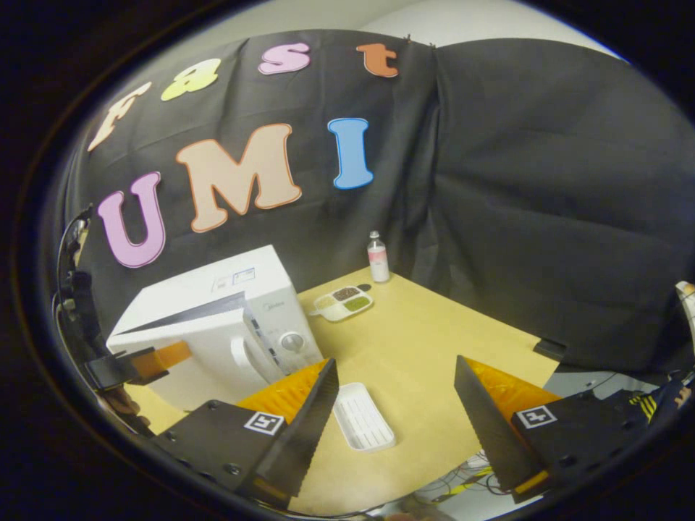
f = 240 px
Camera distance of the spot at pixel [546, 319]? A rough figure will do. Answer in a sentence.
The spot at pixel [546, 319] is at a depth of 66cm.
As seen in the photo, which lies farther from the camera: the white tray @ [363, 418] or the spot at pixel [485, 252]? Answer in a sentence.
Between the white tray @ [363, 418] and the spot at pixel [485, 252], the greater distance from the camera belongs to the spot at pixel [485, 252].
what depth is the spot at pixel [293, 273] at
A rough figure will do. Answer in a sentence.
The distance between the camera and the spot at pixel [293, 273] comes out to 80cm.
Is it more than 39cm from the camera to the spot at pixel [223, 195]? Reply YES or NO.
YES.
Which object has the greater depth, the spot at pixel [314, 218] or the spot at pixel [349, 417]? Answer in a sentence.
Checking the spot at pixel [314, 218] against the spot at pixel [349, 417], the farther from the camera turns out to be the spot at pixel [314, 218].
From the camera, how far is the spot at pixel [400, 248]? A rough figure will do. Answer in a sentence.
In this image, the depth of the spot at pixel [400, 248] is roughly 97cm.
